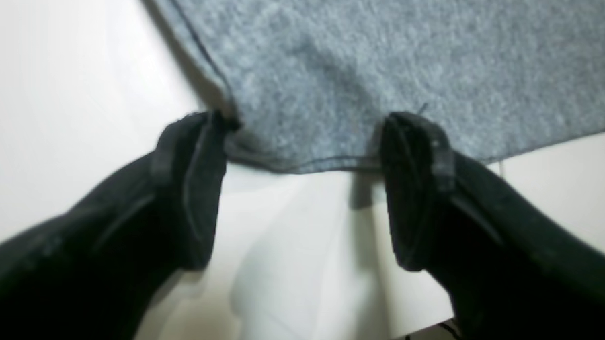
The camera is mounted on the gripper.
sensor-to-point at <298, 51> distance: 11.2 centimeters.
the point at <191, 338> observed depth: 11.9 centimeters.
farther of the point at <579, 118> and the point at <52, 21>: The point at <579, 118>.
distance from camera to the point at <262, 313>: 12.4 centimeters.
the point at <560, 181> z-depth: 15.5 centimeters.
